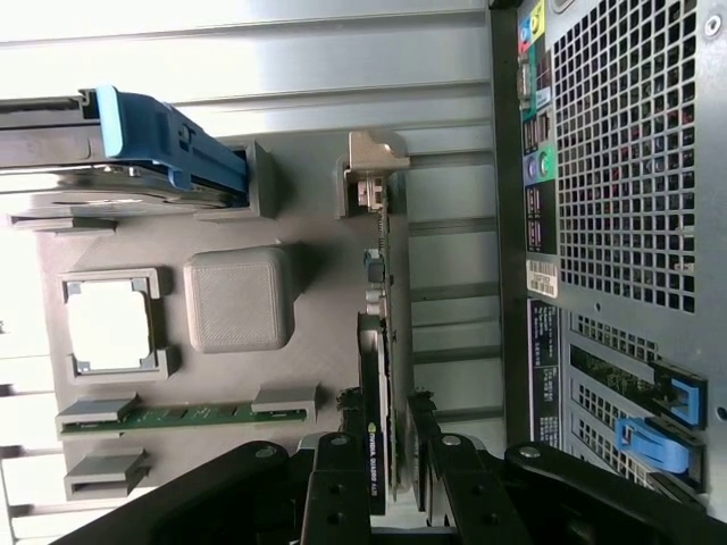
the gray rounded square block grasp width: 3 centimeters
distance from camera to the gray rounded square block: 13 centimeters
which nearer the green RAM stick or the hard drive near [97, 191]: The hard drive
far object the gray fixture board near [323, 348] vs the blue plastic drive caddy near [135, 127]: The gray fixture board
